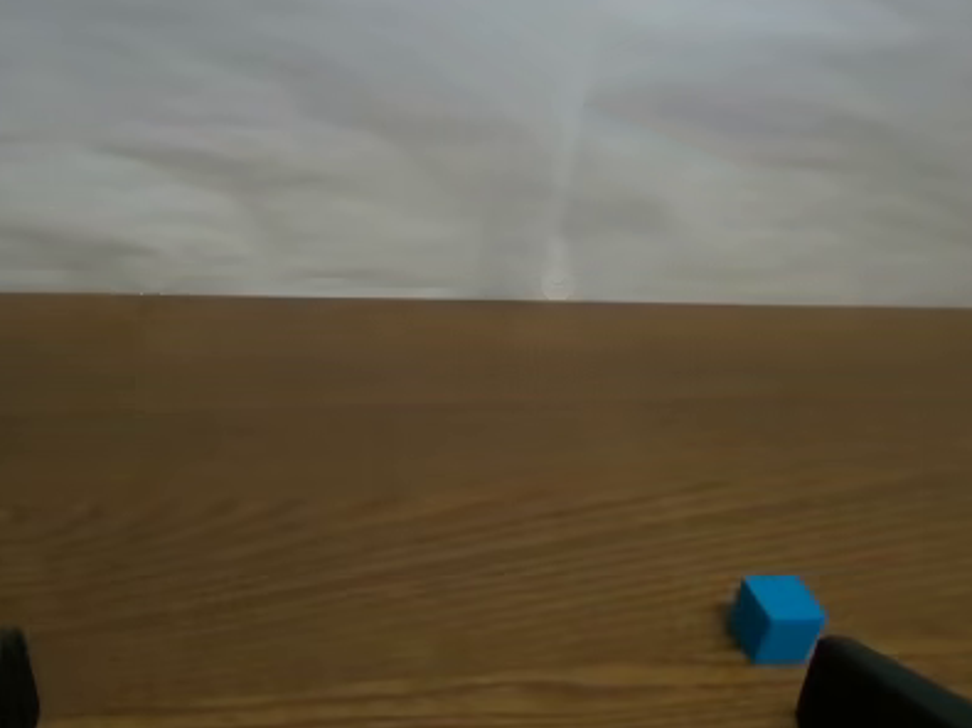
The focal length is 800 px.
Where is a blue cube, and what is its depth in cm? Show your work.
Pixel: (776, 618)
Endpoints: (777, 576), (777, 665)
Apparent span = 665 - 576 = 89 px
Physical span ≈ 3.7 cm
Depth = focal length * physical span / apparent span = 800 * 3.7 / 89 = 33.3 cm
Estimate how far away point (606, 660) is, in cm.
33.5
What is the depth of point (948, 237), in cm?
72.0
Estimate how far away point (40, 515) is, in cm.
38.0
